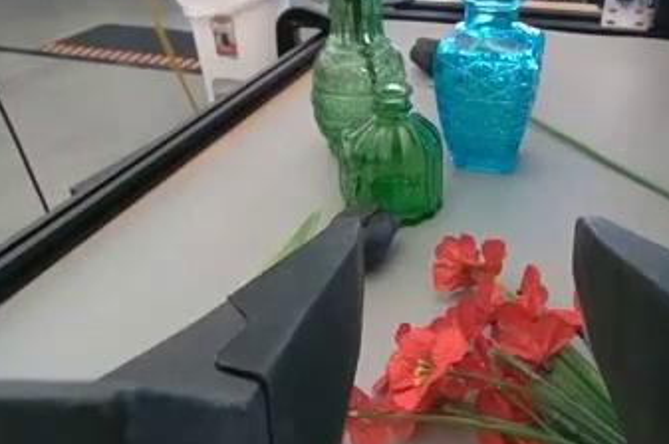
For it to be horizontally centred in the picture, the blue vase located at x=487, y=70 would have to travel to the left.
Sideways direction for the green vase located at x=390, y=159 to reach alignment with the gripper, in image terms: right.
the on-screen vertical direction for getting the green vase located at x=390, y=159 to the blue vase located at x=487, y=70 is up
